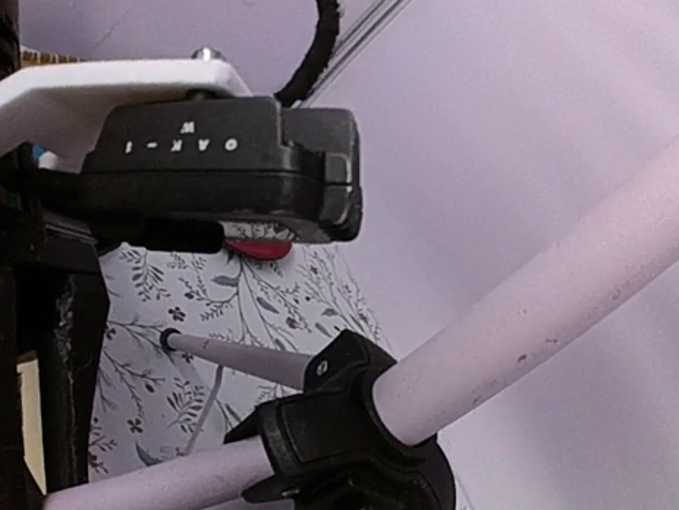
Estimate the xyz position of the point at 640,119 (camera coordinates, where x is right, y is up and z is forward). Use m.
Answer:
(0.347, 0.162, 0.494)

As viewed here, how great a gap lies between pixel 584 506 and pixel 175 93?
0.570m

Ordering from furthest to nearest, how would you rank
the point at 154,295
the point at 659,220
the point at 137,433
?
the point at 154,295 > the point at 137,433 > the point at 659,220

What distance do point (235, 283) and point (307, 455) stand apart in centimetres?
44.7

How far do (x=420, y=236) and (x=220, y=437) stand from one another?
39.7cm

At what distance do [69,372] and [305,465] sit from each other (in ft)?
0.209

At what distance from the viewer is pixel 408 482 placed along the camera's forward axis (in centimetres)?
10.5

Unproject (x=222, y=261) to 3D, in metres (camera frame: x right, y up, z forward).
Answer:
(-0.129, -0.007, 0.542)

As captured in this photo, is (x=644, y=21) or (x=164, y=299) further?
(x=644, y=21)

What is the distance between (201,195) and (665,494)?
55.1 centimetres

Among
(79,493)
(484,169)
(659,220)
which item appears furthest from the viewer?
(484,169)

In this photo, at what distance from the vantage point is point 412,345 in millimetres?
650

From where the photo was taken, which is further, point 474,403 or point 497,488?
point 497,488

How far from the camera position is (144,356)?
38.4 centimetres

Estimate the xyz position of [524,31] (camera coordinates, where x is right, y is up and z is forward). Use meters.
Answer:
(0.252, 0.312, 0.614)

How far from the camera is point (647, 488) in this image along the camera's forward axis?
41.8cm

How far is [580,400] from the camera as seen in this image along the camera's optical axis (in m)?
0.492

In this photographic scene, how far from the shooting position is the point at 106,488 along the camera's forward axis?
9.6 cm

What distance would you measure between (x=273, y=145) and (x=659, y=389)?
0.519 meters

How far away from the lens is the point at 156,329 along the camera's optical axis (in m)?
0.413

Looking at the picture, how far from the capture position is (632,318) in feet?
1.541

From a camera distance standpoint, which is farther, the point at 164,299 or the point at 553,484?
the point at 553,484

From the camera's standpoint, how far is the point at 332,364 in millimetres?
128
